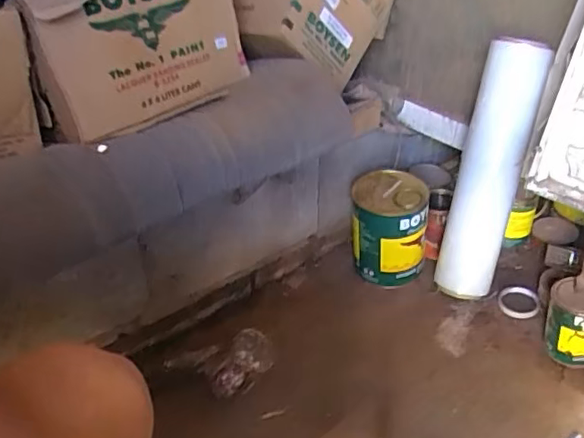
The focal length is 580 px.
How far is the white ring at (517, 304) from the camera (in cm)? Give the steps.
Edge pixels: (497, 302), (540, 302)
Physical size ≈ 9.0 cm
Size in pixels = 540 - 497 = 43 px
Distance from the camera = focal length * physical size / size in pixels = 580 * 9.0 / 43 = 121.4 cm
